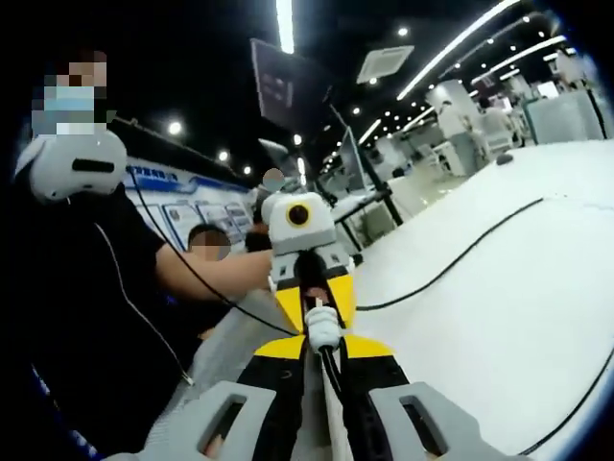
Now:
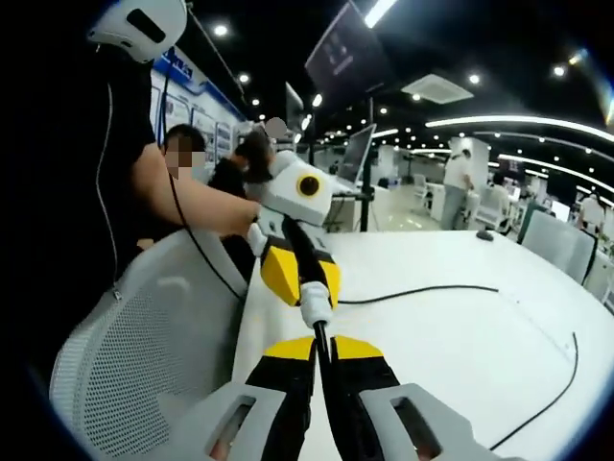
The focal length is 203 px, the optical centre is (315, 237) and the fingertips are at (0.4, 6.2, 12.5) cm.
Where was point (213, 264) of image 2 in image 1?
[277, 327]
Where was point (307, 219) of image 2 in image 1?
[320, 242]
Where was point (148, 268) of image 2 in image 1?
[216, 353]
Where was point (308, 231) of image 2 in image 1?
[323, 254]
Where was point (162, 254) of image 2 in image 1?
[223, 336]
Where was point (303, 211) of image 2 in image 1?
[312, 238]
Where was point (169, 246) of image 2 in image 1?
[227, 328]
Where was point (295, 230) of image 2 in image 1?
[307, 261]
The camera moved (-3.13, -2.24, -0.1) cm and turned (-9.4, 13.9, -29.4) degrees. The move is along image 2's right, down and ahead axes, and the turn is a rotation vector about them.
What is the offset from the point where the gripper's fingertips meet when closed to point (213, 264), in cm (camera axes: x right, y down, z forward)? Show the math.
In image 1: (277, 327)
Lens distortion: too large to triangulate
Estimated depth ~ 32.1 cm
Right of the camera ~ -17.9 cm
Down from the camera ~ 4.8 cm
From the fingertips = (right, down, depth) - fingertips = (-17.9, 4.8, 32.1) - (0.4, 6.2, 12.5) = (-18.3, -1.4, 19.6) cm
Would closing now pinch that exact spot? no
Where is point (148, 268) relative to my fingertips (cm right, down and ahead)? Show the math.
In image 1: (216, 353)
Lens distortion: too large to triangulate
Estimated depth ~ 18.7 cm
Right of the camera ~ -21.0 cm
Down from the camera ~ 3.9 cm
From the fingertips = (right, down, depth) - fingertips = (-21.0, 3.9, 18.7) - (0.4, 6.2, 12.5) = (-21.4, -2.3, 6.2) cm
Would closing now pinch that exact spot? no
